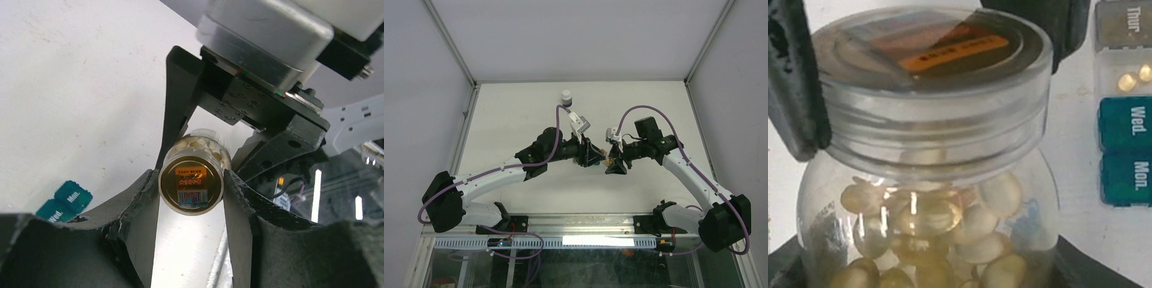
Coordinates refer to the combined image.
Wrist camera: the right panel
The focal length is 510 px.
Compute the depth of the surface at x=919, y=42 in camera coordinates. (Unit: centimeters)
Roughly 8.2 cm.
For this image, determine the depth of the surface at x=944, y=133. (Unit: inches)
It's about 2.9 in away.
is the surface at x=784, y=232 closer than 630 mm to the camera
yes
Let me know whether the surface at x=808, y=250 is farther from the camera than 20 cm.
no
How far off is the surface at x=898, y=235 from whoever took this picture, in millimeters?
Maybe 82 mm.
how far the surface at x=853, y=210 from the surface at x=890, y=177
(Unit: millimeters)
It comes to 10 mm.
